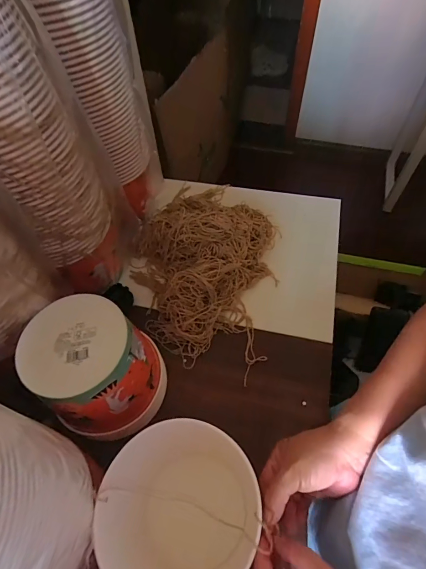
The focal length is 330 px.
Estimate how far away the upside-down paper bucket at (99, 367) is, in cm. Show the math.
Edges: (37, 313), (149, 422)
True size ≈ 21.2 cm
Size in the image = √((149 - 37)² + (422 - 313)²) = 156 px
Distance = focal length × true size / size in the image = 330 × 21.2 / 156 = 44.8 cm
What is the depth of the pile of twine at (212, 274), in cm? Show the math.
Edges: (185, 186), (185, 368)
True size ≈ 33.3 cm
Size in the image = 368 - 186 = 182 px
Distance = focal length × true size / size in the image = 330 × 33.3 / 182 = 60.4 cm
